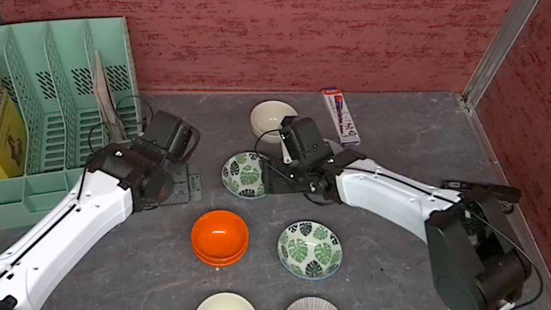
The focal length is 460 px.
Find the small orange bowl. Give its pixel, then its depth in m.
(219, 237), 0.924 m
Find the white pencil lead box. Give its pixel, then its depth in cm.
(336, 101), 120.6 cm
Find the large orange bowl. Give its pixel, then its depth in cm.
(214, 247), 90.8 cm
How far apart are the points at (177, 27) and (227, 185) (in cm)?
40.0
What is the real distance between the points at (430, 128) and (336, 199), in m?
0.585
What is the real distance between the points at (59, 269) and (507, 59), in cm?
112.1
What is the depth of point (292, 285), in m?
0.907
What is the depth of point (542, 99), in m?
1.001
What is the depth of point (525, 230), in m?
1.041
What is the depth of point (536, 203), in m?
1.019
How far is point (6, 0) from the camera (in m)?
1.049
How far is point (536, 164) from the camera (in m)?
1.020
